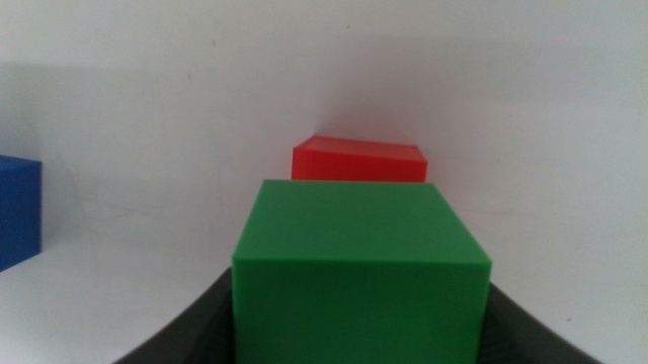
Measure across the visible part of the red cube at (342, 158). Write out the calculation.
True size ≈ 5.1 cm
Edges: (293, 157), (425, 160)
Size in pixels = √((425 − 293)² + (160 − 157)²) = 132 px
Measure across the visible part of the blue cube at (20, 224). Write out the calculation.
True size ≈ 5.1 cm
Edges: (20, 159), (20, 261)
Size in pixels = 261 − 159 = 102 px
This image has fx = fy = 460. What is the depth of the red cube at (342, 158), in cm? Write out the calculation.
Distance = focal length × true size / size in pixels = 460 × 5.1 / 132 = 17.8 cm
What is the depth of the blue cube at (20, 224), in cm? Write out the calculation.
Distance = focal length × true size / size in pixels = 460 × 5.1 / 102 = 23.0 cm
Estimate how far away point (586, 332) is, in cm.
21.8
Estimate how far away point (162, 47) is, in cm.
21.3
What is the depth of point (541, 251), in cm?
21.3
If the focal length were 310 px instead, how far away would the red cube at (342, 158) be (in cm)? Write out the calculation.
Distance = focal length × true size / size in pixels = 310 × 5.1 / 132 = 12.0 cm
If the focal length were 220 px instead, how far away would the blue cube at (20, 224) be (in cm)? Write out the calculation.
Distance = focal length × true size / size in pixels = 220 × 5.1 / 102 = 11.0 cm
